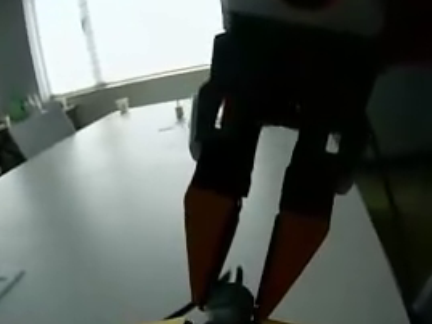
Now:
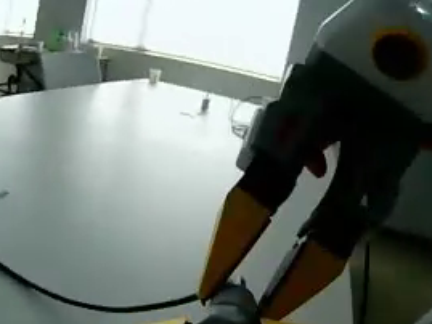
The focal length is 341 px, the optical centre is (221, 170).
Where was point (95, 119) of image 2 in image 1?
[84, 168]
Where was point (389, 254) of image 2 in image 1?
[411, 177]
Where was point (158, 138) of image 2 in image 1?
[146, 162]
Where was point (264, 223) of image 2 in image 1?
[233, 211]
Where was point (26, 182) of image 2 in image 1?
[39, 253]
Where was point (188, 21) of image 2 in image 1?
[134, 41]
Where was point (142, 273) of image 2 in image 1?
[174, 296]
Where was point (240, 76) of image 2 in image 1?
[202, 72]
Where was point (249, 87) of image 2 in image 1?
hidden
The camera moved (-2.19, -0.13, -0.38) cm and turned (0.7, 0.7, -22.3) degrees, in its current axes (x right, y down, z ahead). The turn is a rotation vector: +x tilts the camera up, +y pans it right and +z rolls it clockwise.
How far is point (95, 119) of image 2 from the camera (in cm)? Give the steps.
Same point in image 1: (84, 168)
Lens distortion: too large to triangulate
Estimated depth ≈ 103.3 cm
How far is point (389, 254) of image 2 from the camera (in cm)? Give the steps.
Same point in image 1: (411, 177)
Lens distortion: too large to triangulate
Estimated depth ≈ 221.6 cm
